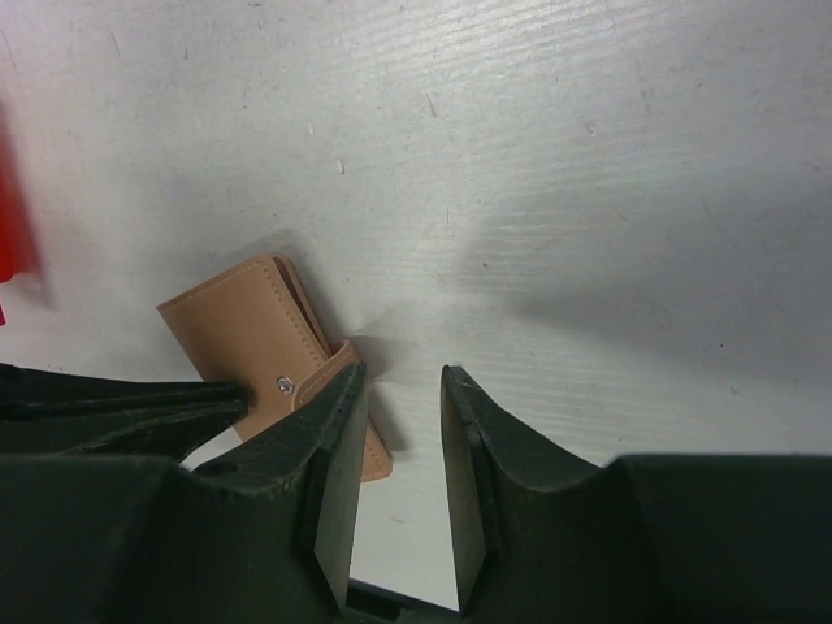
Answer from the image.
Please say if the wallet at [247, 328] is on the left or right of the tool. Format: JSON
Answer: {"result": "left"}
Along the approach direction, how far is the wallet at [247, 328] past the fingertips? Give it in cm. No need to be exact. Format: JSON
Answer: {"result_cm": 4}
